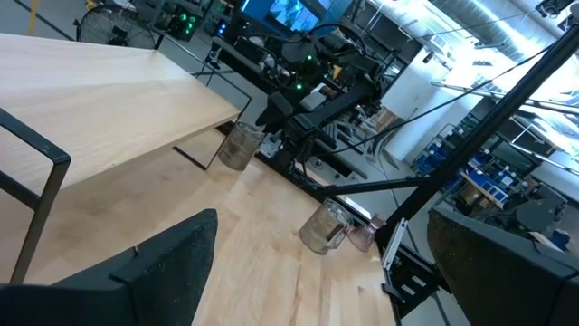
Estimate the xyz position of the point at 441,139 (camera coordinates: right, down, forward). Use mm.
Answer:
(2318, -419, 4502)

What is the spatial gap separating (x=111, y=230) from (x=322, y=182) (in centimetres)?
67.6

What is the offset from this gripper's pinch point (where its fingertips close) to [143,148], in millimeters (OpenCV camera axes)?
(-157, -36, 178)

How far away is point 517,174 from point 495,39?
209.6 centimetres

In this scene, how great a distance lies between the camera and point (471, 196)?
15.710 feet

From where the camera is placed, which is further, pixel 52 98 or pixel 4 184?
pixel 52 98

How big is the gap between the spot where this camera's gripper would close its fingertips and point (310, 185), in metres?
0.72

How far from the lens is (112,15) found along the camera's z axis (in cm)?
227.3

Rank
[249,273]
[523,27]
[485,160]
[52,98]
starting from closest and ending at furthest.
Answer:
[52,98]
[249,273]
[523,27]
[485,160]

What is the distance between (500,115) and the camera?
0.71 metres

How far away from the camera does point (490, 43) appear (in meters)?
3.99

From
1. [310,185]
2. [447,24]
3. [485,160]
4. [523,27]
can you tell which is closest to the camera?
[310,185]

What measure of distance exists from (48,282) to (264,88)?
3.127 feet

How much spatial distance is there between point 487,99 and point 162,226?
5.01 meters

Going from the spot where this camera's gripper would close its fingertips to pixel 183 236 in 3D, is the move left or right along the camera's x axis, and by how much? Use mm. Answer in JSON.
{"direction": "left", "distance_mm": 40}

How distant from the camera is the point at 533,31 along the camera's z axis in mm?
3627

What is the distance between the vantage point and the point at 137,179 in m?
0.47

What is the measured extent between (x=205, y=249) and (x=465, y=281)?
0.262ft

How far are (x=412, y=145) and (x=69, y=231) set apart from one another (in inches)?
193.68

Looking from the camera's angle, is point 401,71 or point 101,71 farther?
point 401,71

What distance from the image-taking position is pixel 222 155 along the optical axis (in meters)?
0.66

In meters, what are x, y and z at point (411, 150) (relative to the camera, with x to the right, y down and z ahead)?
(1.931, -0.248, 4.728)

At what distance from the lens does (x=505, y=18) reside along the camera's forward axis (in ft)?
12.03

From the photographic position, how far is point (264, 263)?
0.49 meters

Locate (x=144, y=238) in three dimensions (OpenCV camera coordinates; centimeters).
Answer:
(-19.6, 9.6, 38.7)

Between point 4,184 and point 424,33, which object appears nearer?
point 4,184

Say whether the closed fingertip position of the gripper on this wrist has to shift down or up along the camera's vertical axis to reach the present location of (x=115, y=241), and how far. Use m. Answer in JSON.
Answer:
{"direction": "down", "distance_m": 0.074}
